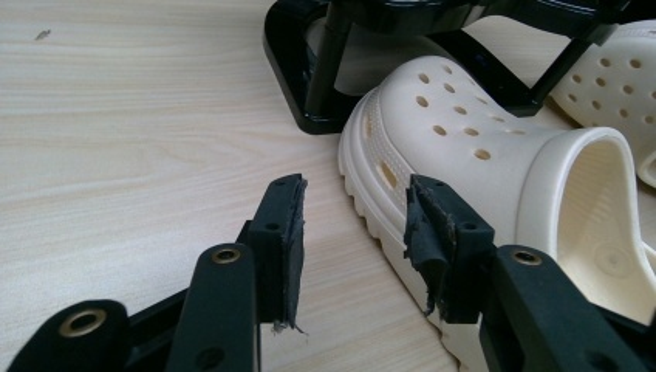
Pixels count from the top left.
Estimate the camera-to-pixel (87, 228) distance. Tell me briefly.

The distance from the camera to pixel (87, 228) is 171 millimetres.

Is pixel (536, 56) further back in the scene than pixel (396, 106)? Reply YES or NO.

YES

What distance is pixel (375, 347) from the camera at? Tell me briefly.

Seen from the camera, pixel (375, 347) lies at a depth of 169 millimetres.

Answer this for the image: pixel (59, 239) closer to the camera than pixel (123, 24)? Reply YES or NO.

YES

